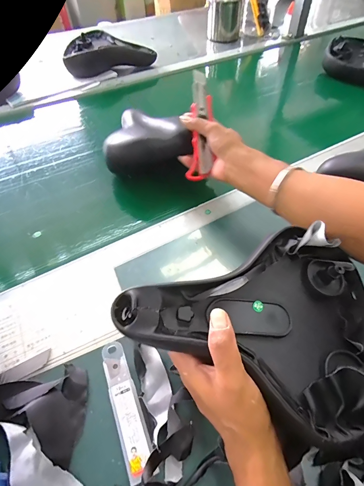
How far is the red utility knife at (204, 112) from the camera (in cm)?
43.3
